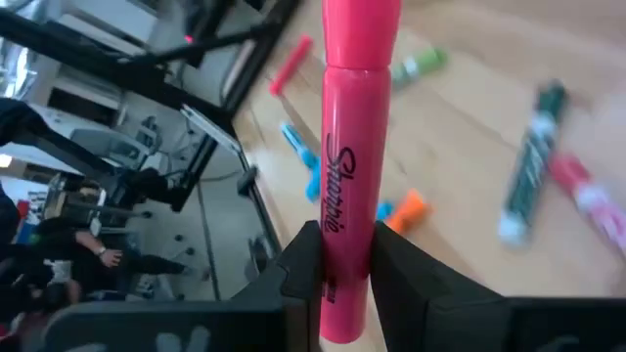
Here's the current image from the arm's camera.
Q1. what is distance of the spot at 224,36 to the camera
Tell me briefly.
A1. Approximately 24.2 in.

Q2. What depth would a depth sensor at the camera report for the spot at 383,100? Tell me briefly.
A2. 2.9 in or so.

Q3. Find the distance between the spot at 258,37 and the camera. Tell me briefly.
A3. About 25.2 in from the camera.

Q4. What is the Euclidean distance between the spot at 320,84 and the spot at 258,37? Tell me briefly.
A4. Close to 9.4 in.

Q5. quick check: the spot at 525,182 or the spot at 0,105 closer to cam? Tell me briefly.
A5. Looks like the spot at 525,182.

